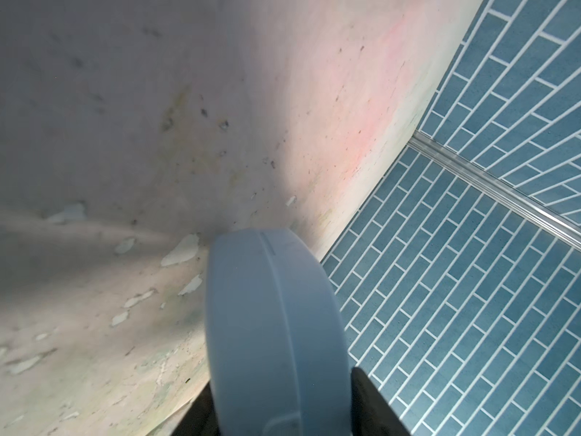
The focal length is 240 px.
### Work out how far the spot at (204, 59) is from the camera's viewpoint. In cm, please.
6.8 cm

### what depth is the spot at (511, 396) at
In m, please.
0.583 m

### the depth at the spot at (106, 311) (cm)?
9.3 cm

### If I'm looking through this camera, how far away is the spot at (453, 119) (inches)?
23.3 in

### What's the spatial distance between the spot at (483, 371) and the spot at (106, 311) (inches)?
32.9 in

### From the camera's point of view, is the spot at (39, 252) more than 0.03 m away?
yes

